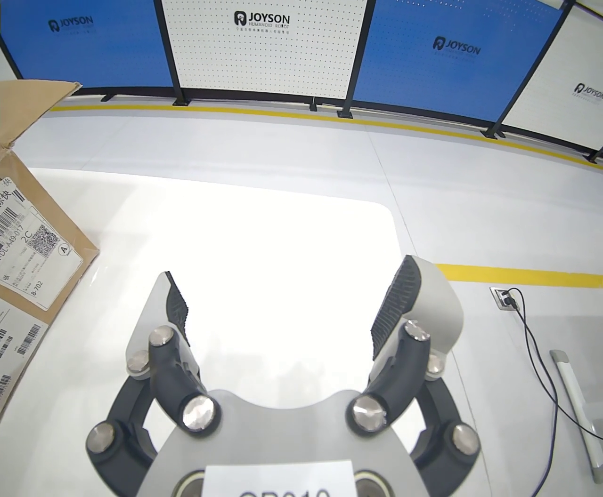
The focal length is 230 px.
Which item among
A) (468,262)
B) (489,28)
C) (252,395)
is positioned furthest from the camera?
(489,28)

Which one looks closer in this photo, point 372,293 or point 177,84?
point 372,293

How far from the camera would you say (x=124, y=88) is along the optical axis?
186.1 centimetres

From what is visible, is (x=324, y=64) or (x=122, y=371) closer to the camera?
(x=122, y=371)

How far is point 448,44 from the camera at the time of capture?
1.546 meters

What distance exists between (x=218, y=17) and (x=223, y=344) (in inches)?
87.66

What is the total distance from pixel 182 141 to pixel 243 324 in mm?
1713

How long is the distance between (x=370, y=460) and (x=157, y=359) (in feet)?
0.235

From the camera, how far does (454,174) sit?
5.090 feet

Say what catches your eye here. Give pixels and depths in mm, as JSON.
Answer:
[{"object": "white perforated board", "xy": [264, 52], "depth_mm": 1683}]

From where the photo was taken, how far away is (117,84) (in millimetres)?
1832

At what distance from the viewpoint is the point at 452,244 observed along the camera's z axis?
45.64 inches

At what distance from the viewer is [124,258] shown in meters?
0.305

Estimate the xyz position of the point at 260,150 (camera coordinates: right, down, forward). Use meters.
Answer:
(-0.221, -0.686, 1.552)

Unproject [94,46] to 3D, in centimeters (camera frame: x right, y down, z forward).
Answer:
(-154.8, -162.0, 157.9)

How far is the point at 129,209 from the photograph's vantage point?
355mm

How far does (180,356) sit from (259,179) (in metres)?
1.386

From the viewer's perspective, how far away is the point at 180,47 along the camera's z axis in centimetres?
164.3
